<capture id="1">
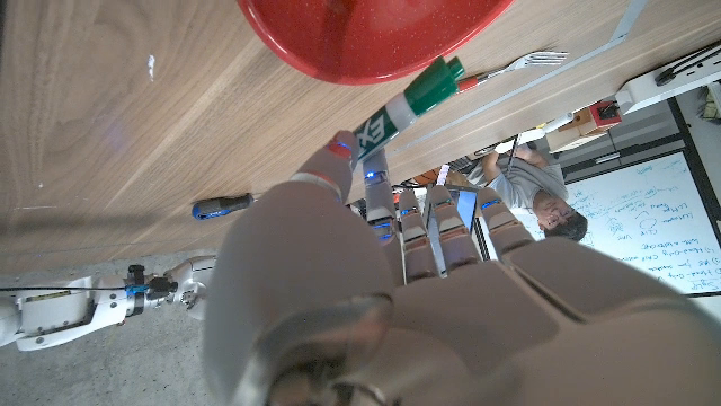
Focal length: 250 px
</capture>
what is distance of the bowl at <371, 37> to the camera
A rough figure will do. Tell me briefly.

Maybe 18 centimetres.

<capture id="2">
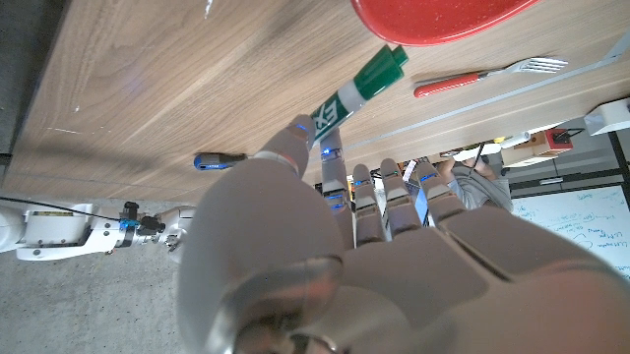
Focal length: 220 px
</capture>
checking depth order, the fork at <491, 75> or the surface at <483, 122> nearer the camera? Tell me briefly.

The fork at <491, 75> is nearer.

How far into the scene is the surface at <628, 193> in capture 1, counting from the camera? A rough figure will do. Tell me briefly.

Depth: 159 centimetres.

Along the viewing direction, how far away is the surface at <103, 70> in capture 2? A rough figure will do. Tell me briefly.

Roughly 24 centimetres from the viewpoint.

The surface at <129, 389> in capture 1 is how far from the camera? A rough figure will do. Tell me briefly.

Roughly 76 centimetres.

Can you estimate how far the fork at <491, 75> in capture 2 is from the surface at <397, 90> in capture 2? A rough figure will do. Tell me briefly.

Straight line: 13 centimetres.

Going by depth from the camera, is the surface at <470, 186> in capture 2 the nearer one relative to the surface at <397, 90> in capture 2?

no

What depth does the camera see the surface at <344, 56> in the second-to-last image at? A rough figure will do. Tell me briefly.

I'd say 18 centimetres.

